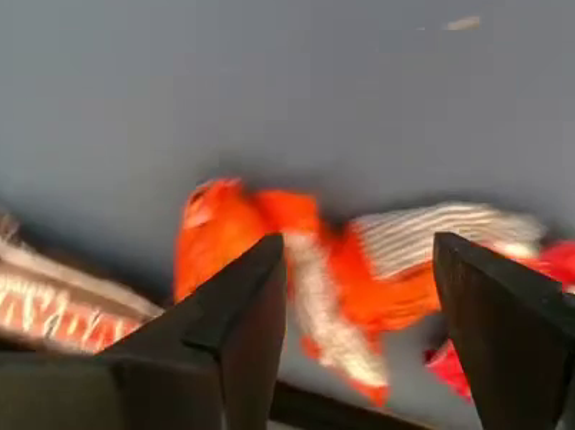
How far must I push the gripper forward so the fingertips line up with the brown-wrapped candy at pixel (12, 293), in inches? 1.1 in
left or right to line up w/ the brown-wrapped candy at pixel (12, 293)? left
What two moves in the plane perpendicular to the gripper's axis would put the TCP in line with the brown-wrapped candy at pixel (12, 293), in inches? 4.2 in left; 1.2 in down
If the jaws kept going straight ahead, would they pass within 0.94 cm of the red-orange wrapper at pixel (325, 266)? no
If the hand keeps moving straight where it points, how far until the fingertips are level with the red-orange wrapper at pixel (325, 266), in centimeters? 2.9 cm
